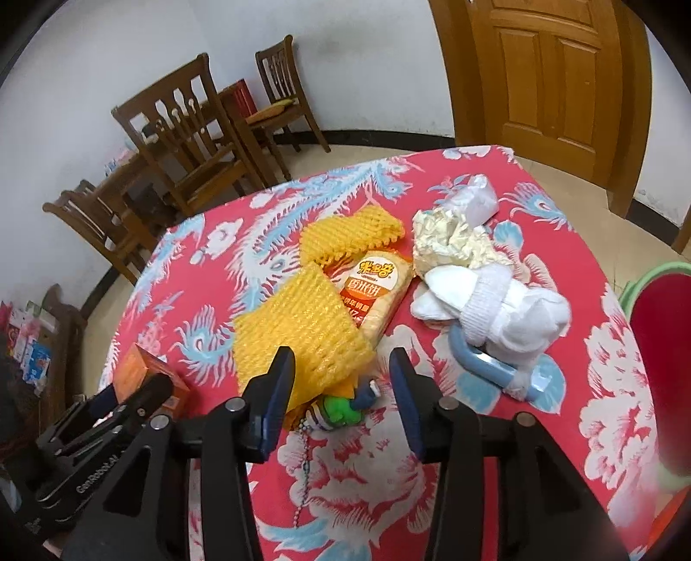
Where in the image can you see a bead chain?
(304, 465)

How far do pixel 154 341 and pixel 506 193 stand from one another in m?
0.41

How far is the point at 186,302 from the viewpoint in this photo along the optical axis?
26.1 centimetres

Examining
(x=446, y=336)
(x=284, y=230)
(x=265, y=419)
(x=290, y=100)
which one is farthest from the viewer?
(x=290, y=100)

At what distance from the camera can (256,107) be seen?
1.78 m

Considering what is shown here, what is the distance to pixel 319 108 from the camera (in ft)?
5.08

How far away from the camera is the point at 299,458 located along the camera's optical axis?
13.6 cm

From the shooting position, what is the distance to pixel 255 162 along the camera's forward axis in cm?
123.0

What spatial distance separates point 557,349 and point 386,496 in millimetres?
136

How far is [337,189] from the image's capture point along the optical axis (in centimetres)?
30.3

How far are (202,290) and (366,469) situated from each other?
0.789 ft

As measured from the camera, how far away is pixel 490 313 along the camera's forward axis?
109mm

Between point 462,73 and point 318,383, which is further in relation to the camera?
point 462,73

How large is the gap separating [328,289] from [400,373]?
0.07m

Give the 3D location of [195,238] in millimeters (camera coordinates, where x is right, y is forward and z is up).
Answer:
(-219, 345, 70)

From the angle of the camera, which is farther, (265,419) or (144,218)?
(144,218)

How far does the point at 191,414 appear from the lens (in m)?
0.17

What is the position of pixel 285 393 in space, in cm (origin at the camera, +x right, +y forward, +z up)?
(-2.3, 9.6, -4.2)
